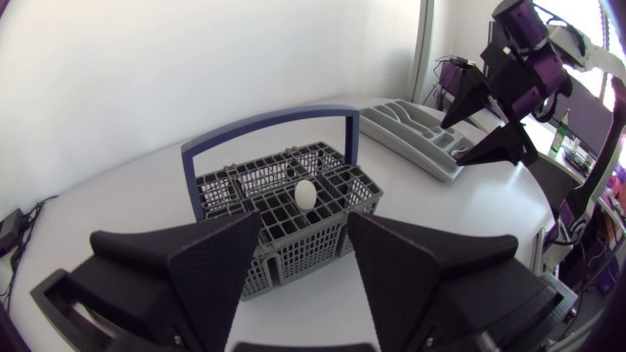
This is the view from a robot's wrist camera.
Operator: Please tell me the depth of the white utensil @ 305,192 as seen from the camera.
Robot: 238 millimetres.
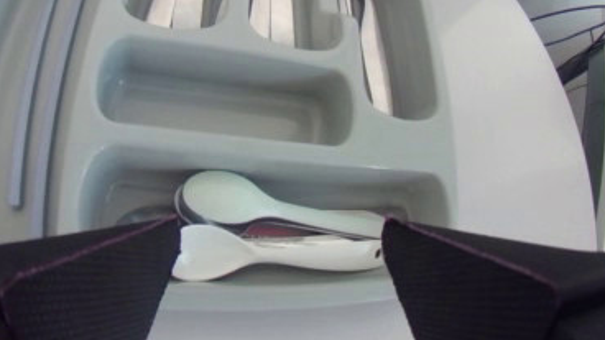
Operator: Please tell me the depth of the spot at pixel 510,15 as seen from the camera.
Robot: 377 millimetres.
